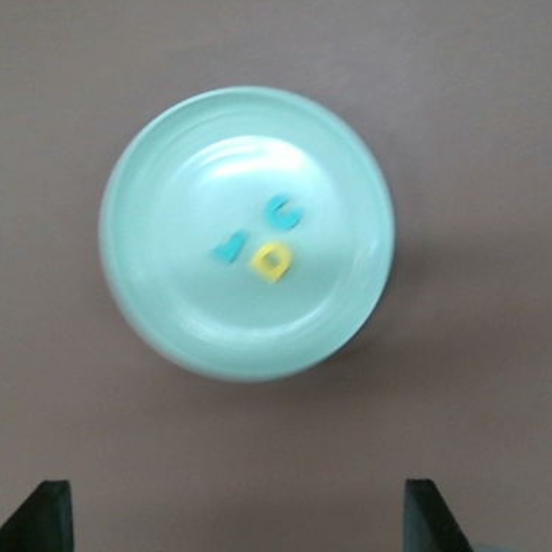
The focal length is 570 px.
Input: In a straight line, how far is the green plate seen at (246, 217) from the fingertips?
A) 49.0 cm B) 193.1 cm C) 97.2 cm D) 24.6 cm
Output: D) 24.6 cm
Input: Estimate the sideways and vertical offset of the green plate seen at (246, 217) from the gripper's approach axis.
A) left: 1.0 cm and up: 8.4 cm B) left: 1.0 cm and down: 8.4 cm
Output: A) left: 1.0 cm and up: 8.4 cm
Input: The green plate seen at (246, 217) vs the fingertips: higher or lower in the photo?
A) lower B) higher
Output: B) higher
